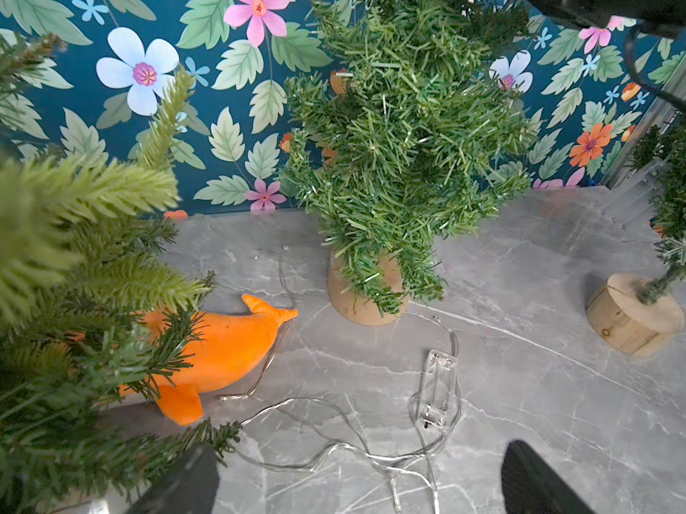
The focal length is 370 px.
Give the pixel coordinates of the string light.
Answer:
[344, 445]

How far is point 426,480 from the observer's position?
339mm

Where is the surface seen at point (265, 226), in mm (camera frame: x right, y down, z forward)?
(-112, -43, 550)

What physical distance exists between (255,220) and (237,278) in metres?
0.109

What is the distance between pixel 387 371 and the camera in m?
0.412

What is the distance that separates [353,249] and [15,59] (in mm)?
232

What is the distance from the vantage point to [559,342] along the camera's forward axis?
0.461 meters

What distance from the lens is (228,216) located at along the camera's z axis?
0.556m

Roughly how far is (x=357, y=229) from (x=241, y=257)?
0.254 meters

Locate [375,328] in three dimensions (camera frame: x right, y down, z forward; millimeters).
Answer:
(41, 82, 448)

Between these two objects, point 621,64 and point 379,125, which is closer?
point 379,125

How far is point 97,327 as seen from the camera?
166 mm

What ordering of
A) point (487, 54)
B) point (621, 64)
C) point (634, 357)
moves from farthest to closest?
1. point (621, 64)
2. point (634, 357)
3. point (487, 54)

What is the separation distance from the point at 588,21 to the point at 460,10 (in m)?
0.082

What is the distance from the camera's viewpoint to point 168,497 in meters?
0.075

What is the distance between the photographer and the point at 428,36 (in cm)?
23.0

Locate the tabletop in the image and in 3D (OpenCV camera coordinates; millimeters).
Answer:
[598, 461], at (265, 198, 365)

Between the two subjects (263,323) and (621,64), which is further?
(621,64)

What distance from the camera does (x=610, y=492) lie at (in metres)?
0.346
